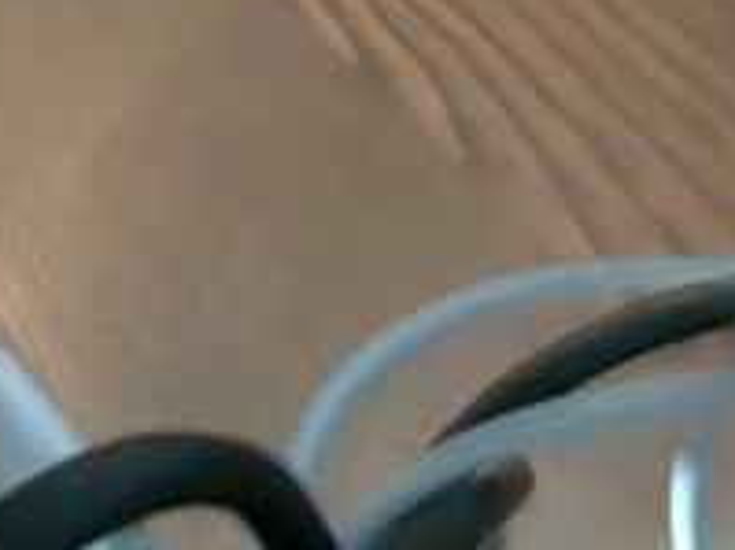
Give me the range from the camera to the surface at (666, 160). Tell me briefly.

Roughly 34.6 cm from the viewpoint.

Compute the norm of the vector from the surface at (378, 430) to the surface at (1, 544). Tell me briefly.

I'd say 31.5 cm.

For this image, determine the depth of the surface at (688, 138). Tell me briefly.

Looks like 34.4 cm.

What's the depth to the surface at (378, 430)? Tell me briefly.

Roughly 38.6 cm from the viewpoint.

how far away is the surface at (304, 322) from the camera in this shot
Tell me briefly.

Approximately 41.3 cm.

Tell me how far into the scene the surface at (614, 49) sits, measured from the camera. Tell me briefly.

About 36.3 cm.

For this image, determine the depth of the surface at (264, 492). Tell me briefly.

Around 8.8 cm.

